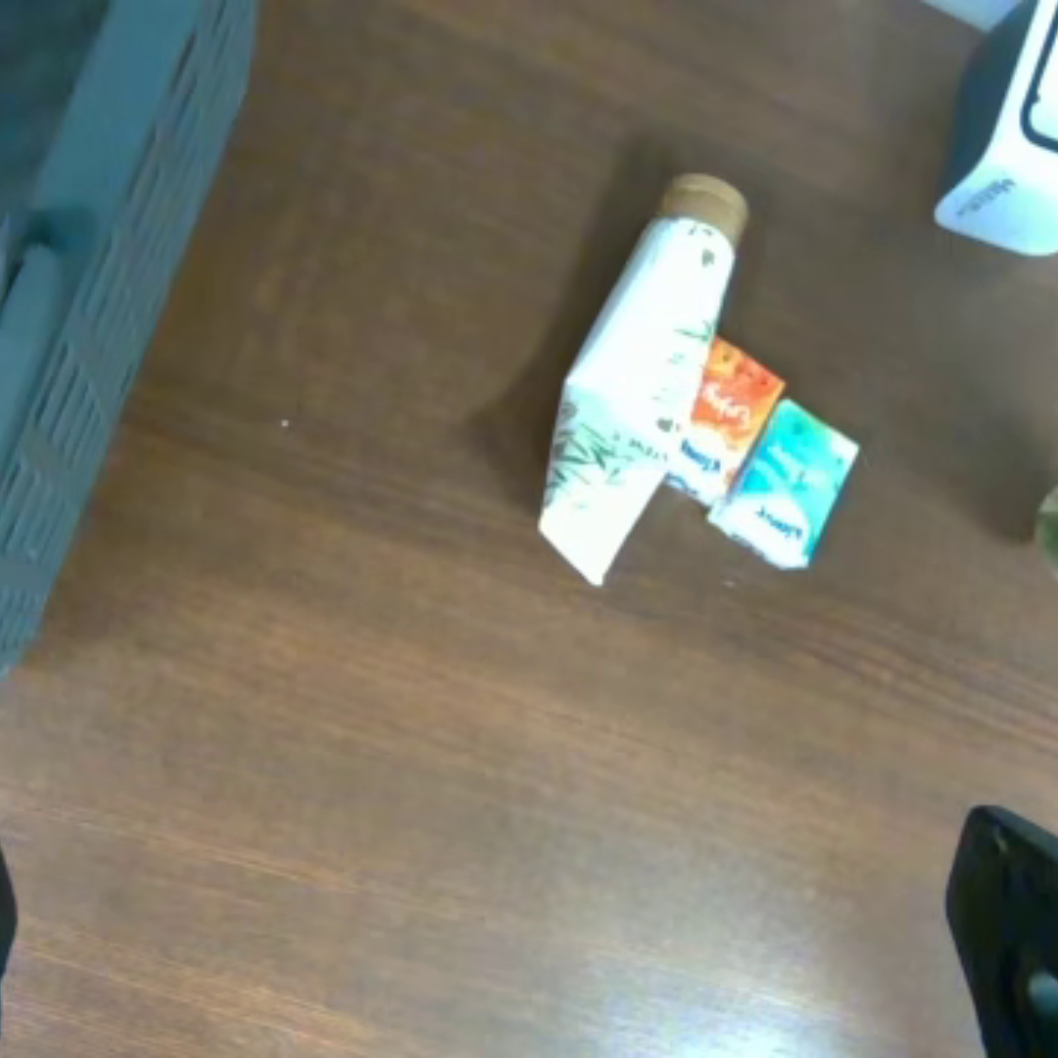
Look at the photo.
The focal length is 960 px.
How big is the teal packet along its longest side? A rough figure will do.
about 8 cm
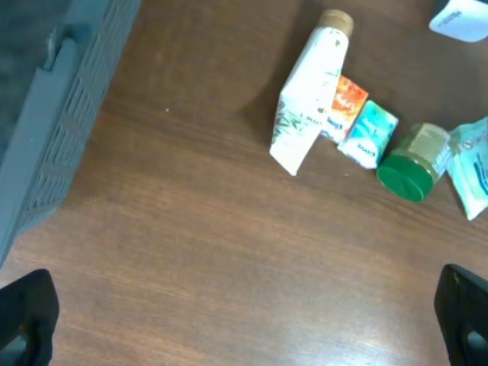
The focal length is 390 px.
How big is the jar along its longest side? A rough figure will do.
about 10 cm
